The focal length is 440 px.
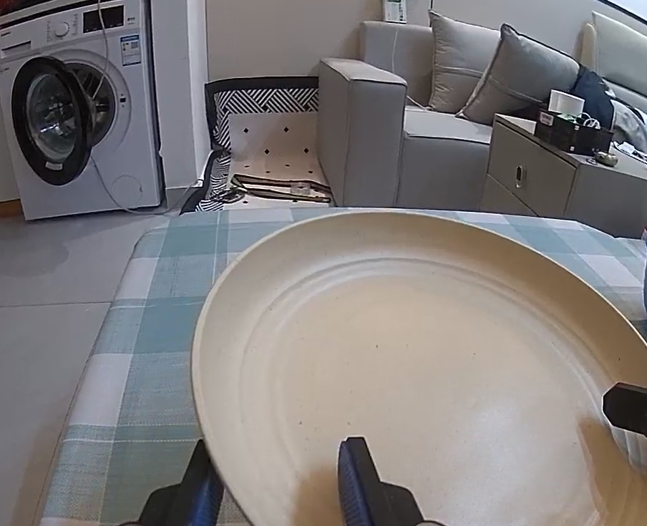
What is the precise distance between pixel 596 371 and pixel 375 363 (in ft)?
0.351

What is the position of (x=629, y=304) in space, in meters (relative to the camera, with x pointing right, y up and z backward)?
(0.368, -0.032, -0.432)

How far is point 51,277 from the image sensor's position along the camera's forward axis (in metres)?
1.217

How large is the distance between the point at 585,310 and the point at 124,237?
1509mm

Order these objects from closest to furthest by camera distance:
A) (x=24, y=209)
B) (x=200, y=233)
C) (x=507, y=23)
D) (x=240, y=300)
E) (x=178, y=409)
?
(x=240, y=300) < (x=178, y=409) < (x=200, y=233) < (x=24, y=209) < (x=507, y=23)

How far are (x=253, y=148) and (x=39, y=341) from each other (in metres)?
1.423

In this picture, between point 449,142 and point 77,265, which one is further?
point 449,142

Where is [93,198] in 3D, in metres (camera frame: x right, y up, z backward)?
(-0.879, 0.280, -1.532)

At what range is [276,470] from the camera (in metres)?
0.114

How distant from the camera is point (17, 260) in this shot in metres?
1.302

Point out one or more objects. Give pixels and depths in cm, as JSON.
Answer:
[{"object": "large cream plate", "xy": [431, 377], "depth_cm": 15.6}, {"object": "checked tablecloth", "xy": [159, 320], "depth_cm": 35.1}]

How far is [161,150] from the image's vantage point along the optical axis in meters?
1.545

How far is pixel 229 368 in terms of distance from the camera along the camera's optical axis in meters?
0.133

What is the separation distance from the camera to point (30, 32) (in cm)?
116.1

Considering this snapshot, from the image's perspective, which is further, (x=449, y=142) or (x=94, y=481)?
(x=449, y=142)

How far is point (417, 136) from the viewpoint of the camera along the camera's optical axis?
54.75 inches

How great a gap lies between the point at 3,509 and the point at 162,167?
1311 mm

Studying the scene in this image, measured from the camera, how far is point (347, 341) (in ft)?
0.530
